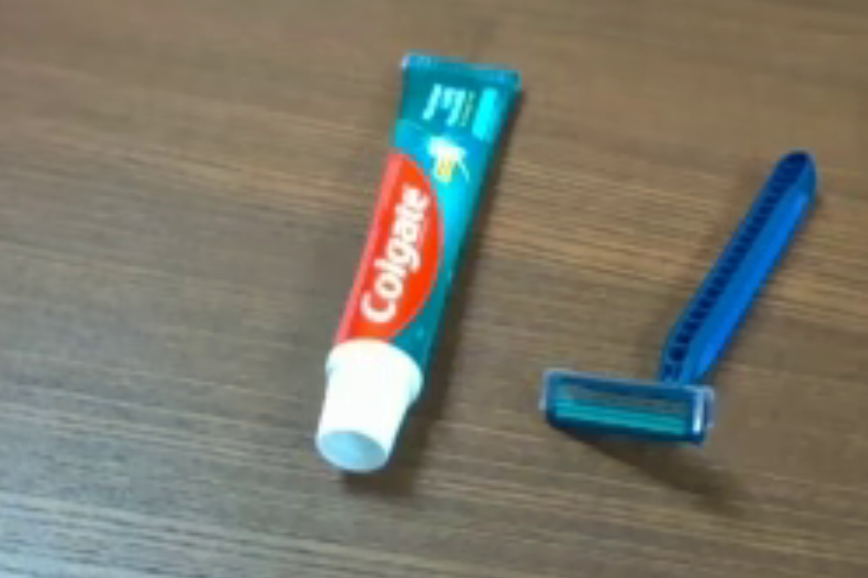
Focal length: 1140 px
(1) I'd like to know the width of the toothpaste tube at [456, 99]. Report lengths in mm.
Solution: ~22 millimetres
(2) Find the distance between the toothpaste tube at [456, 99] and the camera. Report lengths in mm.
Solution: ~321 millimetres
